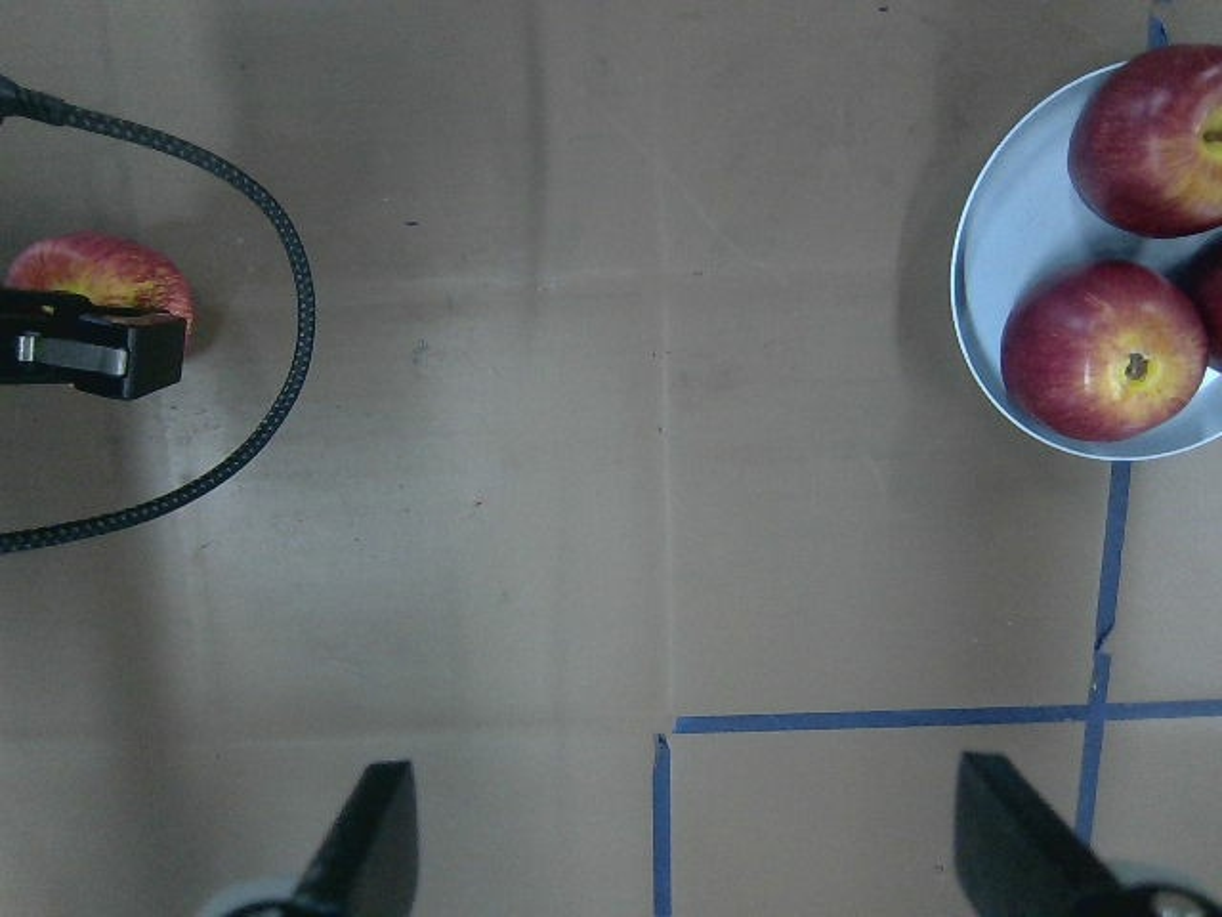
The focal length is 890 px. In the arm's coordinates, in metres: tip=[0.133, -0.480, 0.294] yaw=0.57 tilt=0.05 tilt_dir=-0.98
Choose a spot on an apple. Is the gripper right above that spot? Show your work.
Apple: pixel (1104, 344)
Going straight down, the gripper lands at: (642, 485)
Offset right in the picture ≈ 0.191 m
Offset up in the picture ≈ 0.069 m
Picture right, in the arm's axes = (cos(yaw), sin(yaw)) = (cos(0.57), sin(0.57)) = (0.842, 0.540)
Picture up, in the arm's axes = (-sin(yaw), cos(yaw)) = (-0.540, 0.842)
Move = offset right * picture right + offset up * picture up = 0.191 * (0.842, 0.540) + 0.069 * (-0.540, 0.842) = (0.124, 0.161) m
Target = tip + move = (0.133, -0.480) + (0.124, 0.161) = (0.257, -0.319) m
Length of the move = sqrt(0.124^2 + 0.161^2) = 0.203 m
Lined up (within 0.02 m)? 0.203 >= 0.02, so no
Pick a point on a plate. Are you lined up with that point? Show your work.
Plate: pixel (1028, 228)
Going straight down, the gripper lands at: (642, 485)
Offset right in the picture ≈ 0.183 m
Offset up in the picture ≈ 0.121 m
Picture right, in the arm's axes = (cos(yaw), sin(yaw)) = (cos(0.57), sin(0.57)) = (0.842, 0.540)
Picture up, in the arm's axes = (-sin(yaw), cos(yaw)) = (-0.540, 0.842)
Move = offset right * picture right + offset up * picture up = 0.183 * (0.842, 0.540) + 0.121 * (-0.540, 0.842) = (0.089, 0.201) m
Target = tip + move = (0.133, -0.480) + (0.089, 0.201) = (0.222, -0.279) m
Length of the move = sqrt(0.089^2 + 0.201^2) = 0.220 m
Lined up (within 0.02 m)? 0.220 >= 0.02, so no
